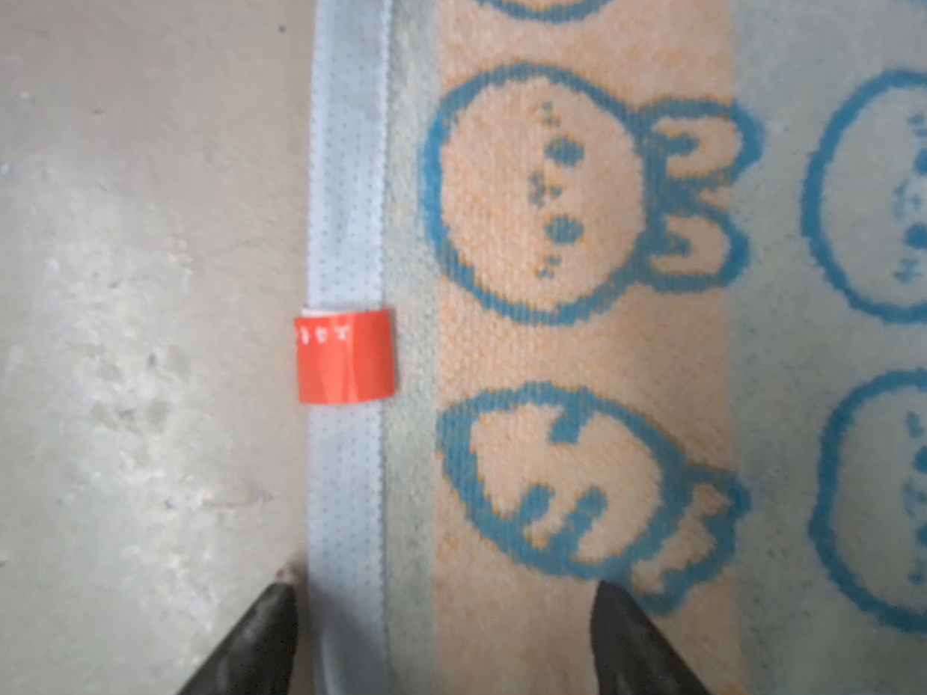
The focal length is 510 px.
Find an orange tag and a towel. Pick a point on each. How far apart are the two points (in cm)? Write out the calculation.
Orange tag: pixel (342, 345), depth ≈ 9.3 cm
Towel: pixel (771, 161), depth ≈ 10.4 cm
Gap in the image plane ≈ 9.3 cm
Depth gap = 10.4 - 9.3 = 1.1 cm
Total distance = √(gap in the image plane² + depth gap²) = √(9.3² + 1.1²) = 9.4 cm
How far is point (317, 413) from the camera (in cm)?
9.8
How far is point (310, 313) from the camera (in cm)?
9.7
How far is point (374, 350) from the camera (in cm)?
9.5
